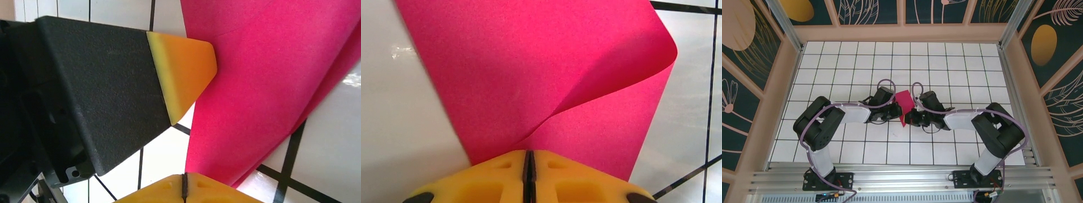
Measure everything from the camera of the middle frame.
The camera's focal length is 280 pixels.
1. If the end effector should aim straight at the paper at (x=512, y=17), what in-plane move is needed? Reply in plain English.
In the wrist camera view, aligning the jaws with the paper at (x=512, y=17) takes a move of 0.01 m to the left and 0.05 m up.
